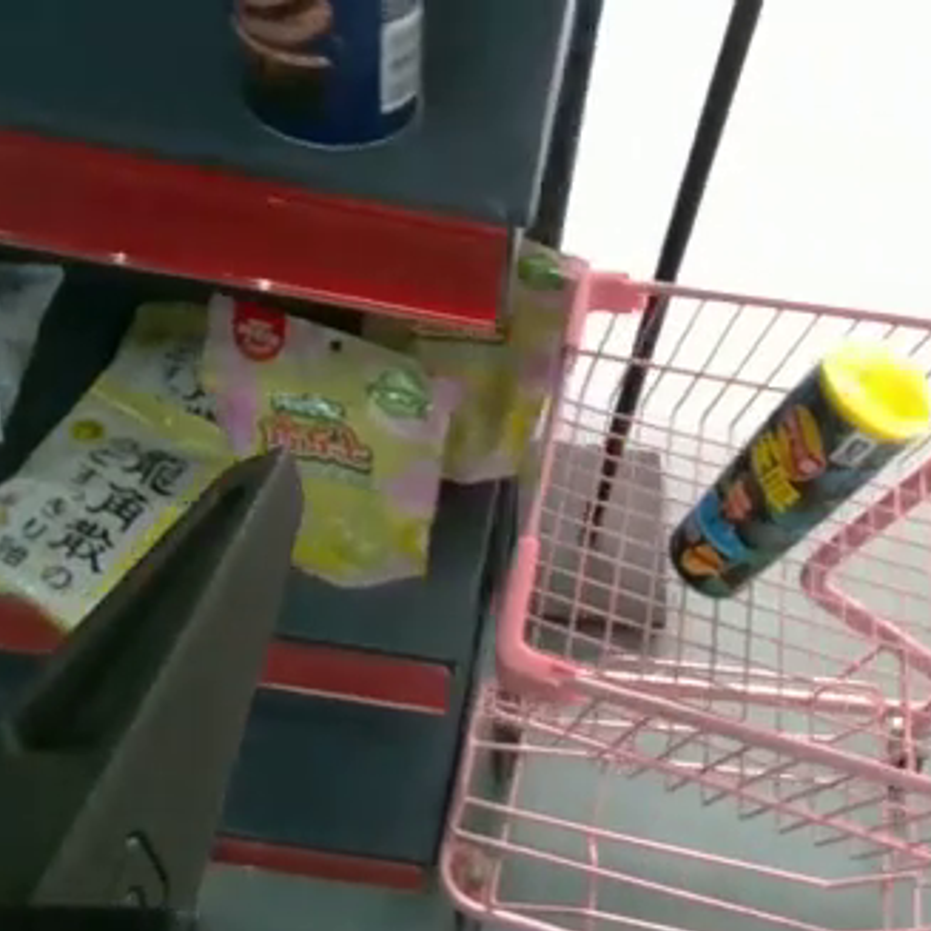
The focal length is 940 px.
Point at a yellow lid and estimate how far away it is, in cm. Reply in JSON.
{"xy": [875, 385], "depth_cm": 50.9}
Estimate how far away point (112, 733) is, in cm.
7.8
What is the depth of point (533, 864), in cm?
111.6
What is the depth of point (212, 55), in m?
0.358
